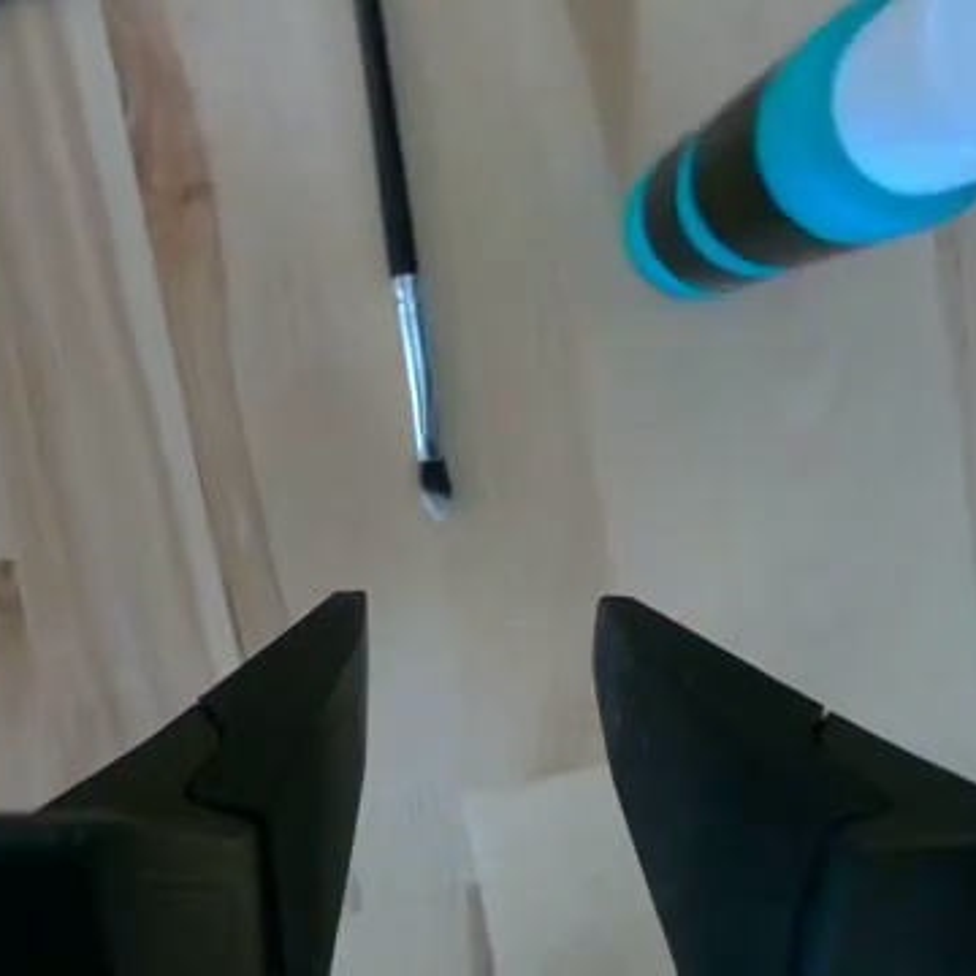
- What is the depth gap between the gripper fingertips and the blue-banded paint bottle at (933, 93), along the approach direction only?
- 20 mm.
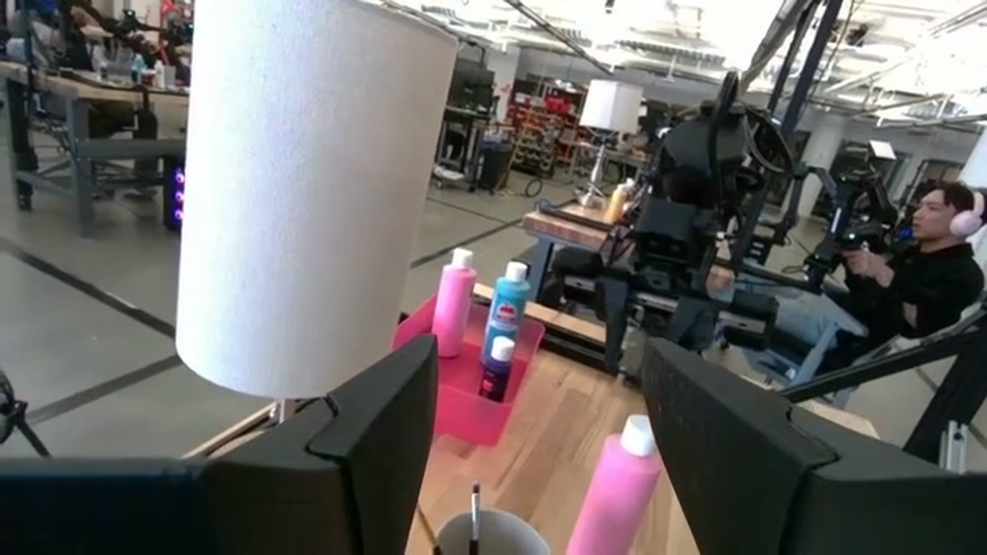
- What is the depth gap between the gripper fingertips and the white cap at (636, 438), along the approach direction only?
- 230 mm.
